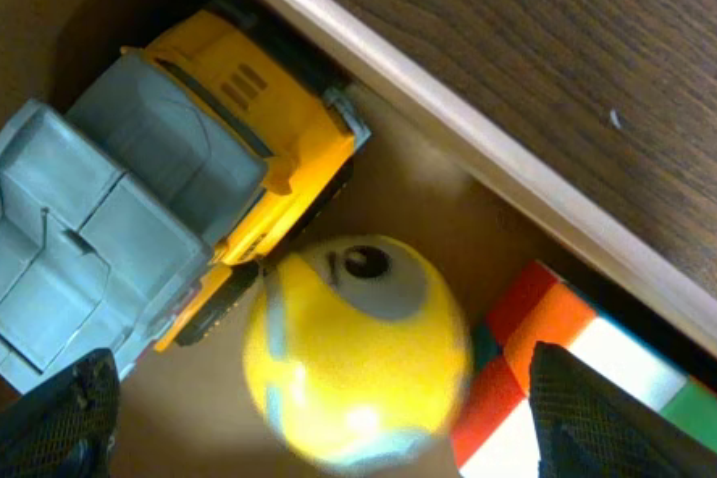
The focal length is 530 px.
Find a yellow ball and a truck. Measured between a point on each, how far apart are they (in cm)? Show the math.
Yellow ball: pixel (356, 346), depth ≈ 11.7 cm
Truck: pixel (150, 188), depth ≈ 10.4 cm
Offset in the image plane ≈ 5.5 cm
Depth offset = 11.7 - 10.4 = 1.3 cm
Total distance = √(offset in the image plane² + depth offset²) = √(5.5² + 1.3²) = 5.7 cm
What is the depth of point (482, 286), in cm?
16.7
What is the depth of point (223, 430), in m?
0.185
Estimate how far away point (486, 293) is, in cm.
16.7
